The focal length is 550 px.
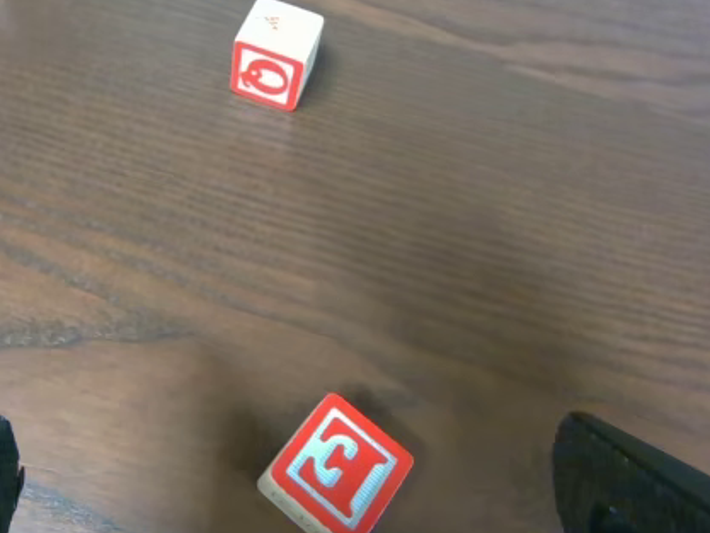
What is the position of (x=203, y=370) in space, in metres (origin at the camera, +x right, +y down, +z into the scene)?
(-0.051, 0.035, 0.180)

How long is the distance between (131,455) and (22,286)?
69 mm

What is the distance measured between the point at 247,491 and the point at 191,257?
0.08 metres

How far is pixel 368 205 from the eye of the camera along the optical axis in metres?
0.23

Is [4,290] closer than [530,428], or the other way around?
[4,290]

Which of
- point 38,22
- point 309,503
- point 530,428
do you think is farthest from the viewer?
point 38,22

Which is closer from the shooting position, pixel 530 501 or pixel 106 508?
pixel 106 508

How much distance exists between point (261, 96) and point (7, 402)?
155 mm

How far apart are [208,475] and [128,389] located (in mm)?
37

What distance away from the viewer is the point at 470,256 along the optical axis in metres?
0.23

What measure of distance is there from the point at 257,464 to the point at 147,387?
0.141 feet

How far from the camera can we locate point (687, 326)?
24.1cm

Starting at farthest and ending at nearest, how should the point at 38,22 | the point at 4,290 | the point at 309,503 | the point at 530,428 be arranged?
1. the point at 38,22
2. the point at 530,428
3. the point at 4,290
4. the point at 309,503

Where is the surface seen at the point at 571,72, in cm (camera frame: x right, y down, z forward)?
(11.0, -10.0, 30.0)

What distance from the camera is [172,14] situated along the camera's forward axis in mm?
249

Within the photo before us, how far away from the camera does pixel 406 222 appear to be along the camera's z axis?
229mm

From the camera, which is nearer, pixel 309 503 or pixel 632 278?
pixel 309 503

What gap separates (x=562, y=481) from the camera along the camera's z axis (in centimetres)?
9.8

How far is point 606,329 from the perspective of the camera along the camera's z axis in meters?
0.23

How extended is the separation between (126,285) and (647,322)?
7.96 inches

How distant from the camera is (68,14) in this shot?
0.767ft

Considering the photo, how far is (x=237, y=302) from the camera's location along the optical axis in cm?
19.3

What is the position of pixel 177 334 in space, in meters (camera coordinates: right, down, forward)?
(-0.060, 0.023, 0.182)
